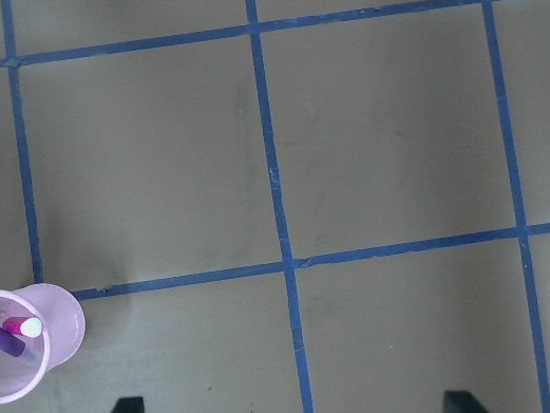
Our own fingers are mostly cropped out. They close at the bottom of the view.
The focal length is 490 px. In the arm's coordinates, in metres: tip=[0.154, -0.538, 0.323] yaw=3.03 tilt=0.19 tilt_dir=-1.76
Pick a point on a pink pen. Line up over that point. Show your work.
Pink pen: at (27, 327)
Going straight down, the gripper lands at: (263, 312)
Offset right in the image ≈ -0.182 m
Offset up in the image ≈ 0.004 m
Image right, in the arm's axes = (cos(yaw), sin(yaw)) = (cos(3.03), sin(3.03)) = (-0.994, 0.111)
Image up, in the arm's axes = (-sin(yaw), cos(yaw)) = (-0.111, -0.994)
Move = offset right · image right + offset up · image up = -0.182 · (-0.994, 0.111) + 0.004 · (-0.111, -0.994) = (0.180, -0.024) m
New position = tip + move = (0.154, -0.538) + (0.180, -0.024) = (0.334, -0.562) m
Distance to move = √(0.180² + (-0.024)²) = 0.182 m
Lined up already (within 0.02 m)? 0.182 ≥ 0.02, so no
